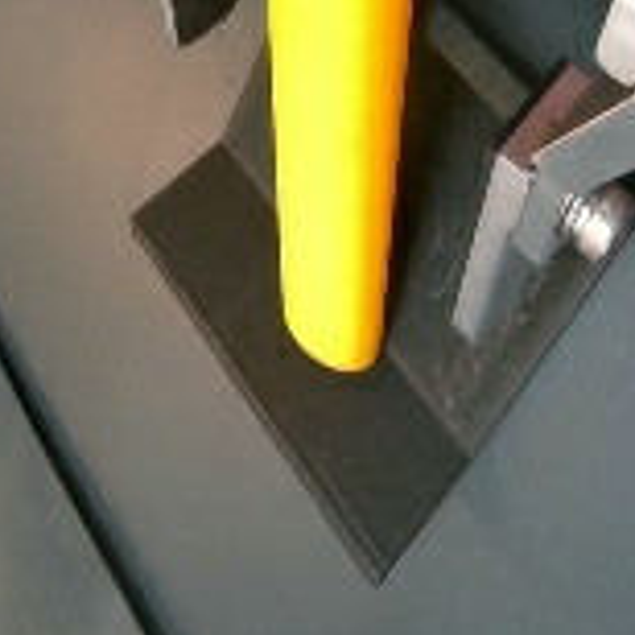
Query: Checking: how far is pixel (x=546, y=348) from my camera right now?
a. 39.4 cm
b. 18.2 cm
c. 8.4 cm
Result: b
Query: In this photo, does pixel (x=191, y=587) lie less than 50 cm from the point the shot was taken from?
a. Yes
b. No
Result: a
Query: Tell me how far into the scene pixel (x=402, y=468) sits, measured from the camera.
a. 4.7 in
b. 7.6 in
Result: b
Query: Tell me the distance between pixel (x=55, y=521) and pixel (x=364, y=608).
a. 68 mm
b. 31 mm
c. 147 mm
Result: c
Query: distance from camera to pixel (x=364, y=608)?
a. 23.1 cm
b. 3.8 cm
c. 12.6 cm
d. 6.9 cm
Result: a
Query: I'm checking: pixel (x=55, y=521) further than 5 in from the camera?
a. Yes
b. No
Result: a
